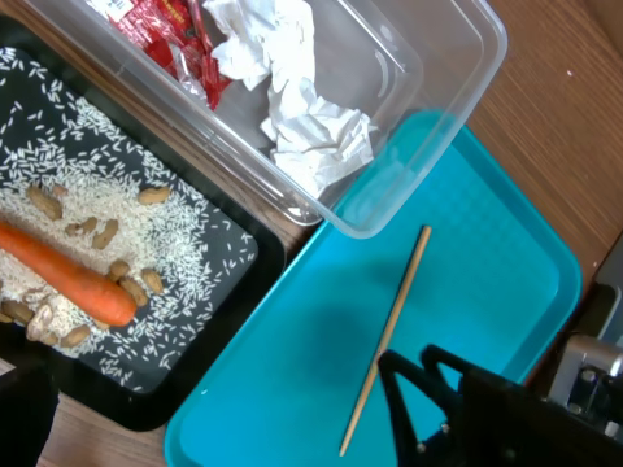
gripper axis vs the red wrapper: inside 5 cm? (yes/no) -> no
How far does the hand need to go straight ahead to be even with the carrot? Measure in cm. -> 18.9
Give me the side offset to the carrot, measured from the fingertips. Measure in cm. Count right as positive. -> -14.5
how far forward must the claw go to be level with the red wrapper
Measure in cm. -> 26.8
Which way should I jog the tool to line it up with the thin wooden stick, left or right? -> right
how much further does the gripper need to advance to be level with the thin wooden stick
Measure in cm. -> 26.0
